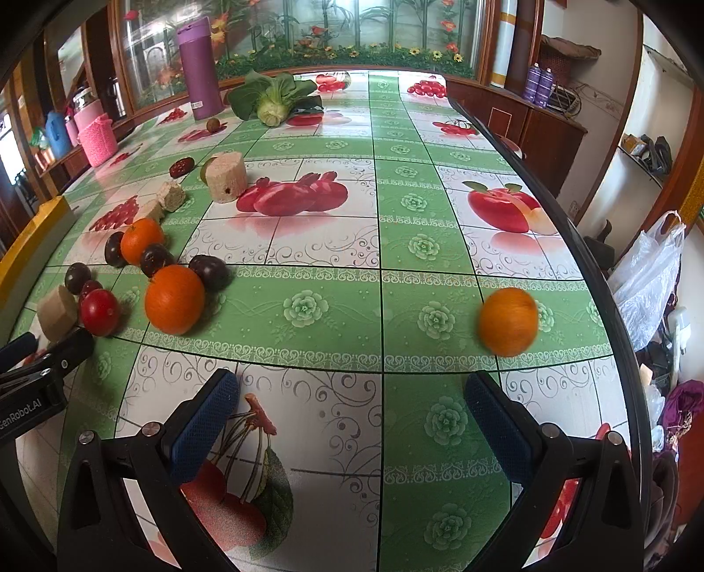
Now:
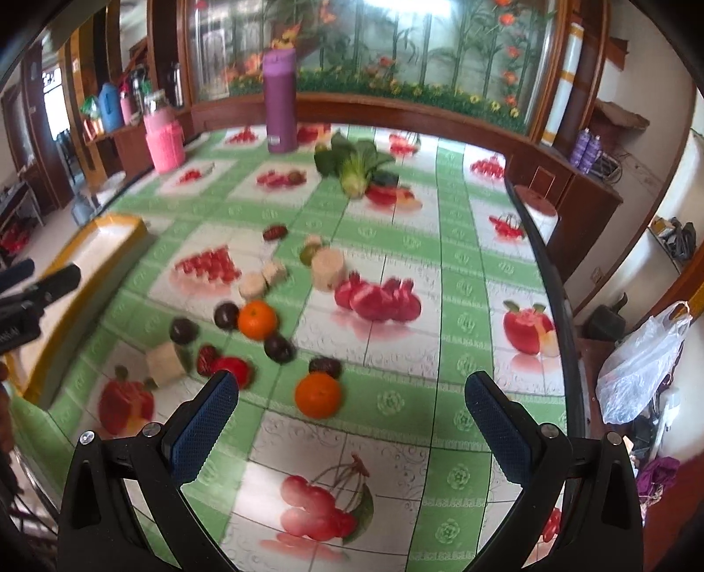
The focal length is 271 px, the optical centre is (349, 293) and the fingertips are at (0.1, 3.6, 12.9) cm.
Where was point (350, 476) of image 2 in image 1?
[244, 435]
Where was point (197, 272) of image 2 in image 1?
[106, 226]
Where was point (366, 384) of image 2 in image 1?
[268, 287]
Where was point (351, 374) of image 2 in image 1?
[246, 278]
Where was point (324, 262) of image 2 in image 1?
[217, 165]
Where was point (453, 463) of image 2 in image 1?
[432, 398]
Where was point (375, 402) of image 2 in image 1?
[280, 311]
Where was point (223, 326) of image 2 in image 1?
[114, 262]
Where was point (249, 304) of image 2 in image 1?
[132, 226]
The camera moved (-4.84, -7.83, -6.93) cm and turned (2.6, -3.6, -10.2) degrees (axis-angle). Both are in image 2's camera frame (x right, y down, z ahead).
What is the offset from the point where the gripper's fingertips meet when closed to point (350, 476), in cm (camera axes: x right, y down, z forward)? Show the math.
Match in image 1: (244, 435)
Lens distortion: too large to triangulate
Estimated depth ≈ 16.5 cm
Right of the camera ≈ 0.0 cm
Down from the camera ≈ 13.3 cm
From the fingertips = (right, down, depth) - fingertips = (0.0, 13.3, 16.5) - (0.1, 3.6, 12.9) = (-0.1, 9.7, 3.6) cm
Between the fingers? no
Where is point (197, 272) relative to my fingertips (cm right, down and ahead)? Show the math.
Match in image 1: (106, 226)
Lens distortion: too large to triangulate
Estimated depth ≈ 27.5 cm
Right of the camera ≈ -17.4 cm
Down from the camera ≈ -2.4 cm
From the fingertips = (right, down, depth) - fingertips = (-17.4, -2.4, 27.5) - (0.1, 3.6, 12.9) = (-17.5, -6.0, 14.6) cm
Between the fingers? no
